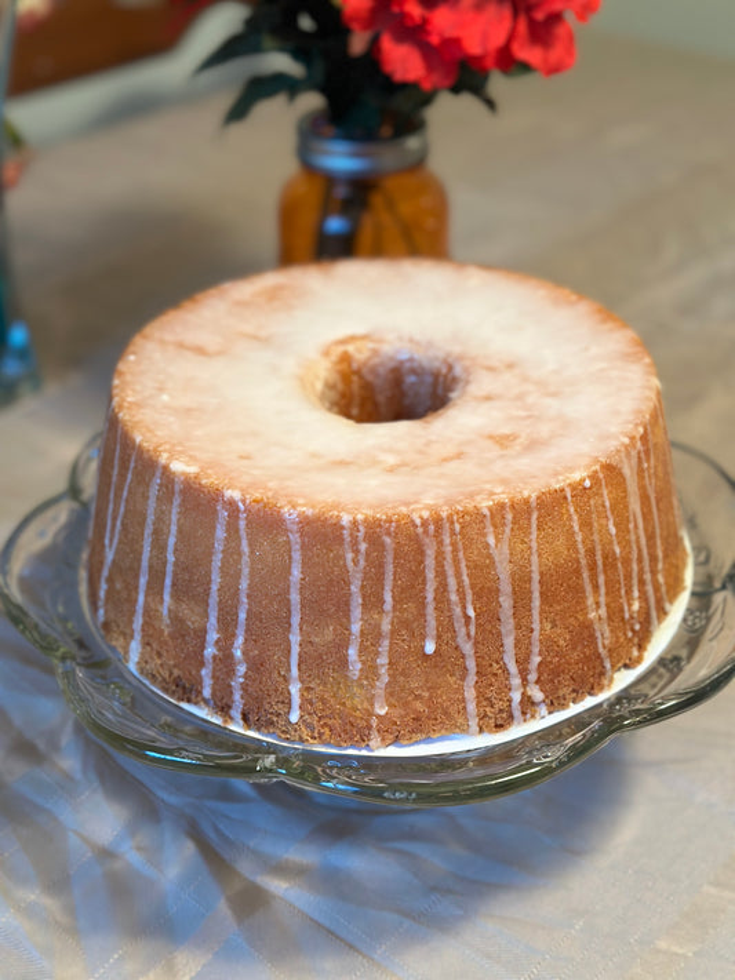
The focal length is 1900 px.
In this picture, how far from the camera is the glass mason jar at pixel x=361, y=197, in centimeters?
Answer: 104.2 cm or so.
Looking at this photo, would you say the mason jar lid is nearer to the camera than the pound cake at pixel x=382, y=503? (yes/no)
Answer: no
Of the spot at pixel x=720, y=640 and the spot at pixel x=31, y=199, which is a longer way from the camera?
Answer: The more distant is the spot at pixel x=31, y=199.
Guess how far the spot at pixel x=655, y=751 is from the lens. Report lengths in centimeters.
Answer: I'd estimate 85.9 cm.
